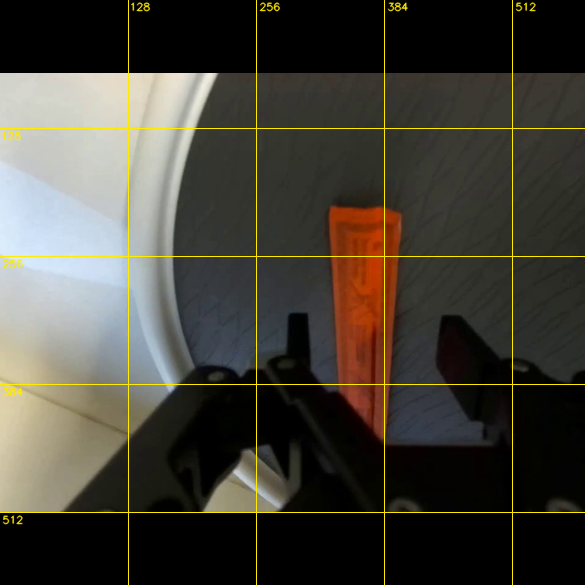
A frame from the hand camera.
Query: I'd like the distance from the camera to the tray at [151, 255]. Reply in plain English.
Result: The distance between the lens and the tray at [151, 255] is 194 millimetres.
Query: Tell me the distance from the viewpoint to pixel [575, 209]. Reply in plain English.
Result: The image puts pixel [575, 209] at a depth of 152 millimetres.
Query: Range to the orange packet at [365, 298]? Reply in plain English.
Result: The orange packet at [365, 298] is at a depth of 183 millimetres.
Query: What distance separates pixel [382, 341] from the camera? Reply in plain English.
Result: From where the picture was taken, pixel [382, 341] is about 199 millimetres away.
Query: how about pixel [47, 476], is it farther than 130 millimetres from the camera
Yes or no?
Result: yes
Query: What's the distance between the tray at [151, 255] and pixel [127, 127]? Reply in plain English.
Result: distance from the tray at [151, 255] to pixel [127, 127] is roughly 53 millimetres
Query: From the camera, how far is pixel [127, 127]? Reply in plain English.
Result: From the lens, pixel [127, 127] is about 180 millimetres away.
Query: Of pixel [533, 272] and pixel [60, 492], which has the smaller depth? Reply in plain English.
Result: Looking at pixel [533, 272] and pixel [60, 492], the camera sits closer to pixel [533, 272].
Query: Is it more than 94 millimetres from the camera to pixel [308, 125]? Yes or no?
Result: yes
